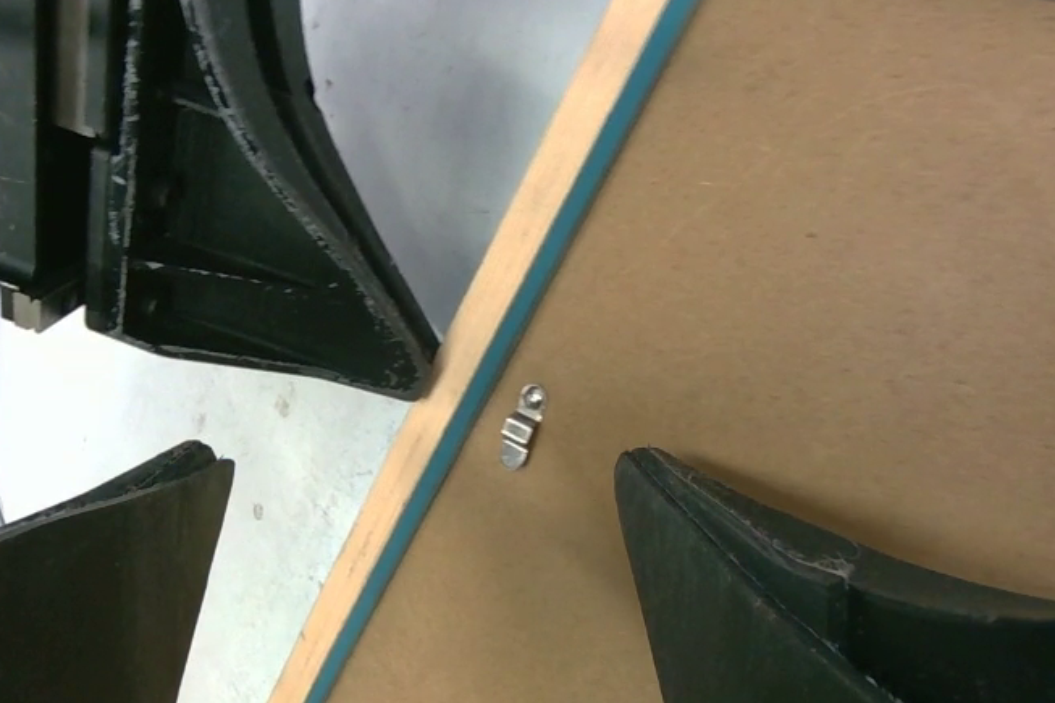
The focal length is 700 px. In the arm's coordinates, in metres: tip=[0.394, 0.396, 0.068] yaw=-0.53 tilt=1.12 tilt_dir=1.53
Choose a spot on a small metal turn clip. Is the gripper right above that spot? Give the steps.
Small metal turn clip: pixel (521, 425)
Spot straight below the gripper: (533, 449)
Offset right in the picture ~ -0.004 m
Offset up in the picture ~ 0.006 m
Picture right, in the arm's axes = (cos(yaw), sin(yaw)) = (cos(-0.53), sin(-0.53)) = (0.863, -0.506)
Picture up, in the arm's axes = (-sin(yaw), cos(yaw)) = (0.506, 0.863)
Move = offset right * picture right + offset up * picture up = -0.004 * (0.863, -0.506) + 0.006 * (0.506, 0.863) = (0.000, 0.007) m
New position = tip + move = (0.394, 0.396) + (0.000, 0.007) = (0.394, 0.403) m
Length of the move = sqrt(0.000**2 + 0.007**2) = 0.007 m
Lined up (within 0.02 m)? 0.007 < 0.02, so yes
